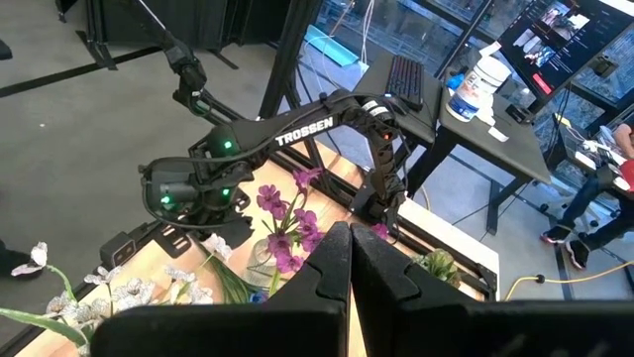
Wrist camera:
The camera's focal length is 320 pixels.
distance camera the surface at (502,44)
Give it in meters.

Approx. 1.32 m.

Need the farther of the surface at (108,36) and the surface at (475,245) from the camera.

The surface at (108,36).

Figure out whether the surface at (601,89) or the surface at (149,117) is nearer the camera.

The surface at (149,117).

Which has the larger distance to the camera, the surface at (106,171) or the surface at (252,34)?

The surface at (252,34).

